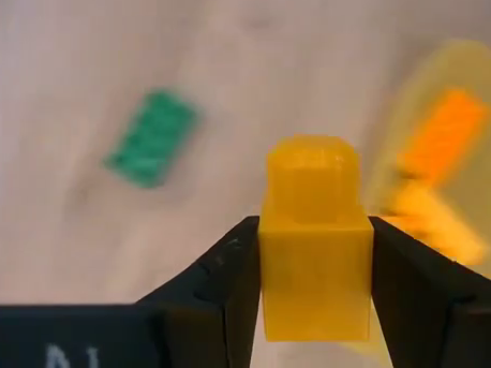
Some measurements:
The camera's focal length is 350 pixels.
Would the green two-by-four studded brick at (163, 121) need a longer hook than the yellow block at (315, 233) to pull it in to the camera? yes
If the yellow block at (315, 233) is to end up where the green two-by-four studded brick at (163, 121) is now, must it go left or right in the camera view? left
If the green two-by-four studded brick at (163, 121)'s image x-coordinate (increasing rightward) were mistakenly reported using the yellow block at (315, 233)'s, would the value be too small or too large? too large
